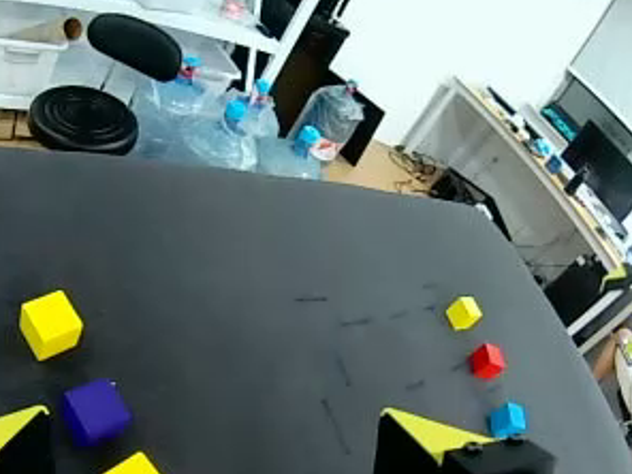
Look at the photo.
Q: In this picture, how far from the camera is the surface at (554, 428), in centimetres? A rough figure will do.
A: 54 cm
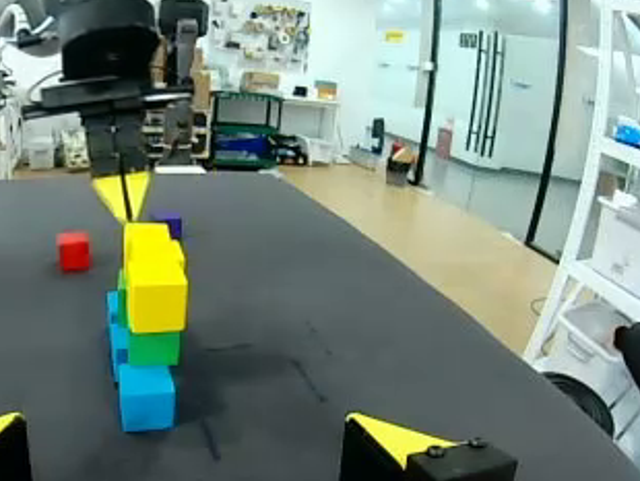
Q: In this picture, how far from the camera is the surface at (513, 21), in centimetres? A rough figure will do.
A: 330 cm
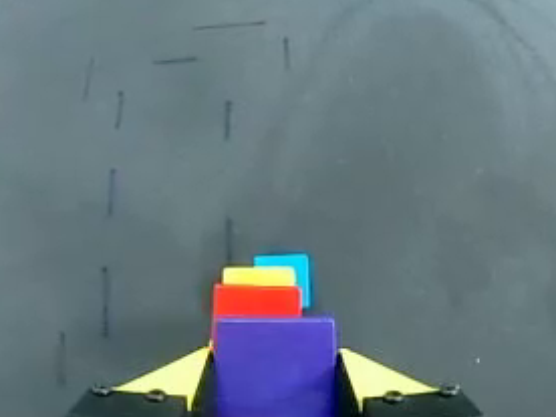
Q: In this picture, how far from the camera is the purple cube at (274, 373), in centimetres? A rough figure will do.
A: 10 cm
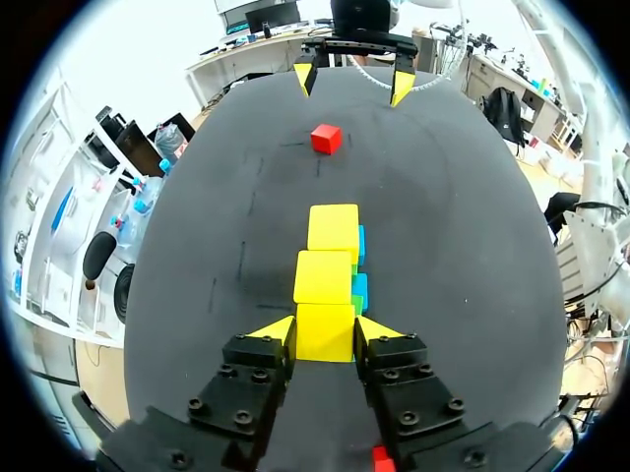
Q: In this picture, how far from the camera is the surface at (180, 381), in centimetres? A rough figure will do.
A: 16 cm
